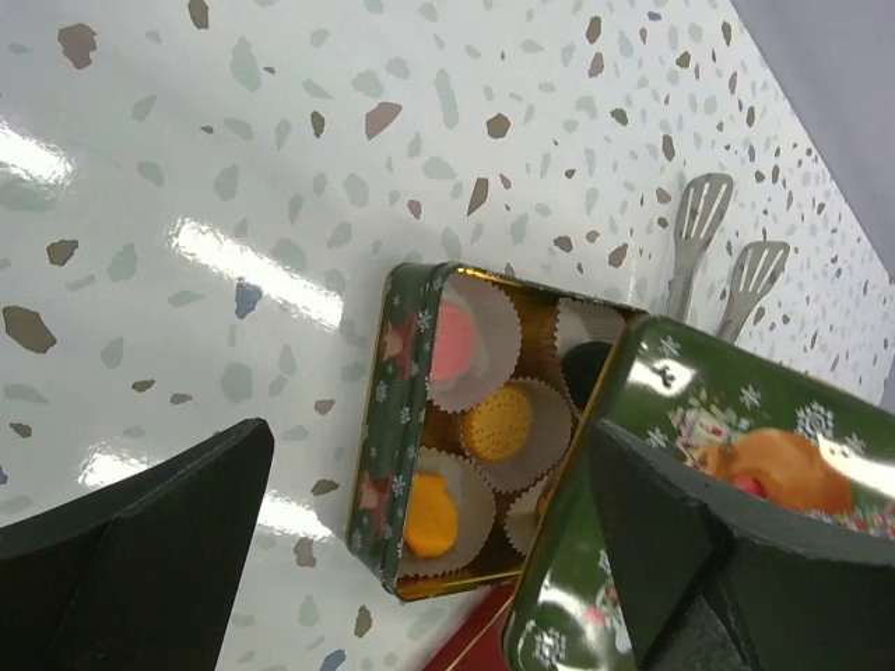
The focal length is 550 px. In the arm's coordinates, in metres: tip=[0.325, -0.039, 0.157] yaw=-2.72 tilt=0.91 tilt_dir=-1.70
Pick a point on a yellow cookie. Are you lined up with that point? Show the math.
Yellow cookie: at (434, 520)
Where the gripper would land, going straight down: (269, 363)
Error right in the image ≈ 0.083 m
Error up in the image ≈ -0.093 m
Image right, in the arm's axes = (cos(yaw), sin(yaw)) = (cos(-2.72), sin(-2.72)) = (-0.912, -0.409)
Image up, in the arm's axes = (-sin(yaw), cos(yaw)) = (0.409, -0.912)
Move = error right × image right + error up × image up = 0.083 × (-0.912, -0.409) + (-0.093) × (0.409, -0.912) = (-0.114, 0.051) m
New position = tip + move = (0.325, -0.039) + (-0.114, 0.051) = (0.211, 0.012) m
Distance to move = √((-0.114)² + 0.051²) = 0.125 m
Lined up (within 0.02 m)? 0.125 ≥ 0.02, so no
